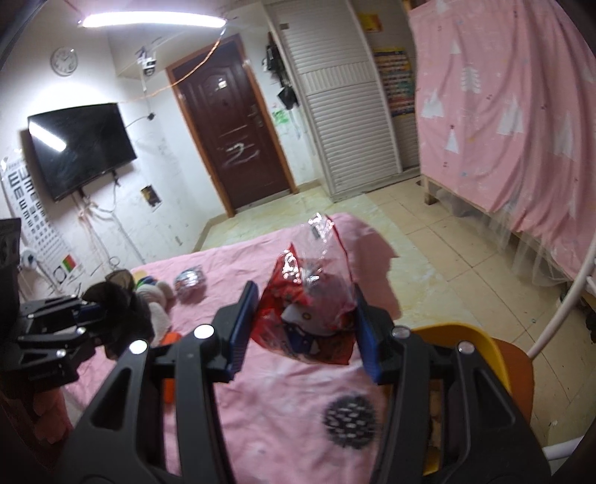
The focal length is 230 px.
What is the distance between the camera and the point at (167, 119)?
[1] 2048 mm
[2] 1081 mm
1
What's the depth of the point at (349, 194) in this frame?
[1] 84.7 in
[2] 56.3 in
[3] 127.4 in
1
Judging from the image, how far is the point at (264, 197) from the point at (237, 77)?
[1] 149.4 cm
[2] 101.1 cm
1
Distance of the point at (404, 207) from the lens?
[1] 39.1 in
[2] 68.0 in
2
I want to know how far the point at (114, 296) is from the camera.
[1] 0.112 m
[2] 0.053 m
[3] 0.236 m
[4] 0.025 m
1
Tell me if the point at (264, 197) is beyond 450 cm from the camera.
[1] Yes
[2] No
2
